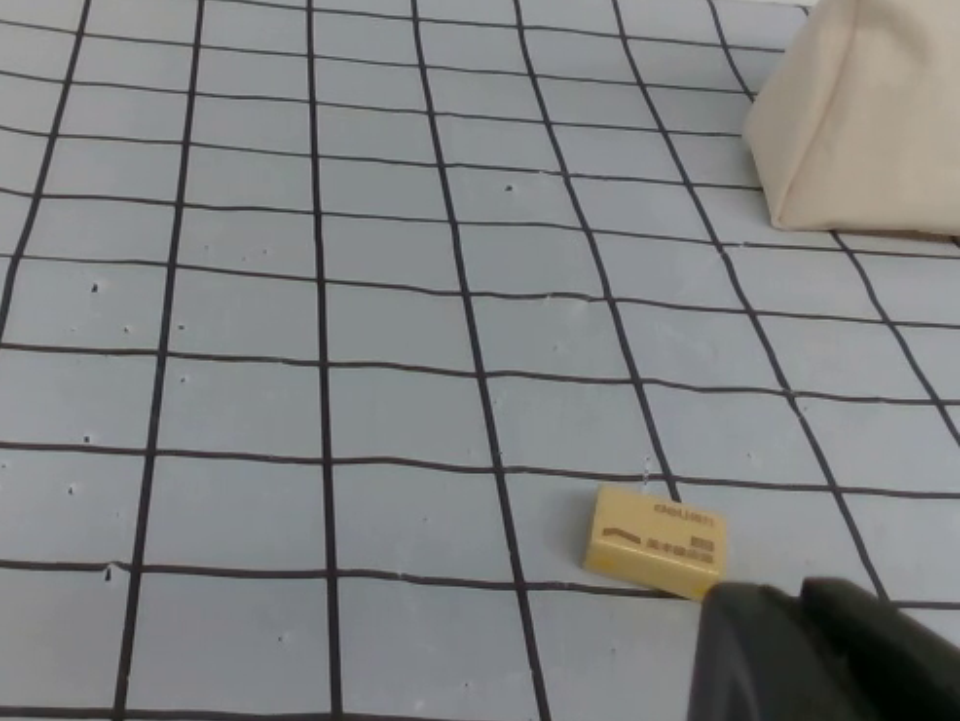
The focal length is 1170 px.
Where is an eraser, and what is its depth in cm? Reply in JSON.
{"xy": [651, 540], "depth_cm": 29.3}
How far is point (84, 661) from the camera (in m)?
0.27
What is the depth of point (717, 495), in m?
0.33
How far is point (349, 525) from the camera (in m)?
0.30
